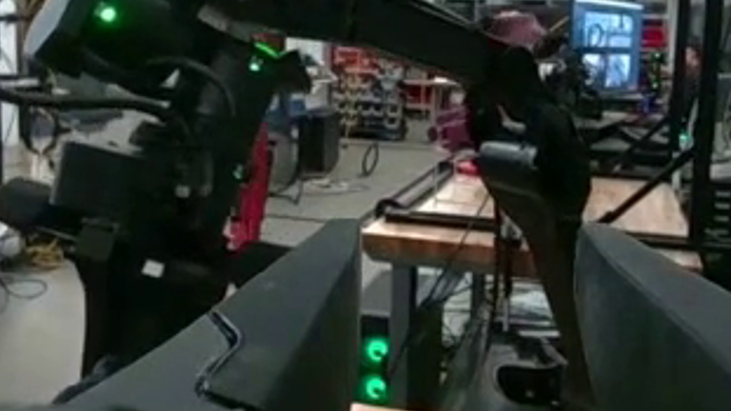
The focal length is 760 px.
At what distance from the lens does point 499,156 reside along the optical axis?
58.5 cm

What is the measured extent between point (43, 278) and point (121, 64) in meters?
3.788

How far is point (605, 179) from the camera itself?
7.447 feet

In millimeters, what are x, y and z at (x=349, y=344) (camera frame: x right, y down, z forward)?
(-2, 16, 91)

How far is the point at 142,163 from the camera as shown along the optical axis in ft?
1.294

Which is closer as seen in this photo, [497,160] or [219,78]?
[219,78]

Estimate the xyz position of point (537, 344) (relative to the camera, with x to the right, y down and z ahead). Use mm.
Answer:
(550, 439, 2451)

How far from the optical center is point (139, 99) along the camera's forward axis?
1.359 feet

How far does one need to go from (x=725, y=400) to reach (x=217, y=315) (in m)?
0.048

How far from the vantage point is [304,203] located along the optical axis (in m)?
5.187

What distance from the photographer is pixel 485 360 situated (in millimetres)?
2803

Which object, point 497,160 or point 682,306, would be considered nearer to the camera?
point 682,306

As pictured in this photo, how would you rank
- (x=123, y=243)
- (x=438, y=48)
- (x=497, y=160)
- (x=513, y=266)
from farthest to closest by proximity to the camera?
(x=513, y=266), (x=497, y=160), (x=438, y=48), (x=123, y=243)

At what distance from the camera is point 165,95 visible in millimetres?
418

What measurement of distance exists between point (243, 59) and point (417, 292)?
153.8cm

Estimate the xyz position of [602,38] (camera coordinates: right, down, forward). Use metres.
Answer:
(0.921, -0.646, 2.866)

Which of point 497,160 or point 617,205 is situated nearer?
point 497,160

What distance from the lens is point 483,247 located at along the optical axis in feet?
5.706

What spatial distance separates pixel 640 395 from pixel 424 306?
1.980 metres

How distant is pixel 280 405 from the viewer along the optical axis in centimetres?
6.3

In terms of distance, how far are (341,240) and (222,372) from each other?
35mm

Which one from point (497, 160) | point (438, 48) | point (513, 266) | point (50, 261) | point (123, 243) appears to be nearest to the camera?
point (123, 243)

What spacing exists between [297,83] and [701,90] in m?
1.268
